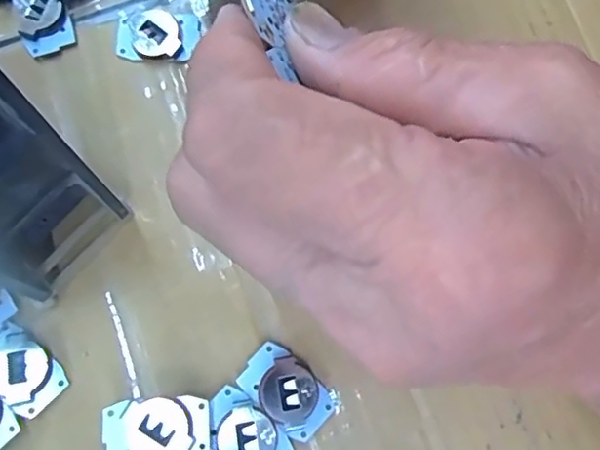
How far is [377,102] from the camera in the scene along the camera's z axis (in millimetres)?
120

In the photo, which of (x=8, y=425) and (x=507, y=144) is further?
(x=8, y=425)

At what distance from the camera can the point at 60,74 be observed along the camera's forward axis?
0.681ft

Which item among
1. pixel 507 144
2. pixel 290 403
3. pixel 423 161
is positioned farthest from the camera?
pixel 290 403

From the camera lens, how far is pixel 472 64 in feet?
0.373

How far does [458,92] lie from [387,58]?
0.017 m

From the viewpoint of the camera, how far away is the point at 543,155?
0.346 ft

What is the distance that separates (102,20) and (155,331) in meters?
0.116

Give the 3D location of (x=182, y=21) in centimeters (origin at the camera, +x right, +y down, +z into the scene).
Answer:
(-4.2, -7.3, 20.6)

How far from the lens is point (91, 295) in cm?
19.1

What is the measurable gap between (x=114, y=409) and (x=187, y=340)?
3.1 centimetres

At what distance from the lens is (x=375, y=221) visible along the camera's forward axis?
0.087m

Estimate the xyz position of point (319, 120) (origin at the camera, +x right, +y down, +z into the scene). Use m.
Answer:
(0.003, -0.017, 0.092)

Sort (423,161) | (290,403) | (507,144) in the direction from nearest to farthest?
(423,161), (507,144), (290,403)

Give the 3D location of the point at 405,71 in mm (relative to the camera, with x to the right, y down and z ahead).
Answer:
(22, -32, 117)

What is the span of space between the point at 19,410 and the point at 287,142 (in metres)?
0.140

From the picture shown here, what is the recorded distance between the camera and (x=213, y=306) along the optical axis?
0.190 metres

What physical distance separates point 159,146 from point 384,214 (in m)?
0.133

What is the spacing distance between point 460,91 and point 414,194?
0.040 m

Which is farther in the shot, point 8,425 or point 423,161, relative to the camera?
point 8,425

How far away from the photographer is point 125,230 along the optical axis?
195mm

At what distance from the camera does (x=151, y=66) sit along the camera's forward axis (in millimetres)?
206

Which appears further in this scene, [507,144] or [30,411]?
[30,411]
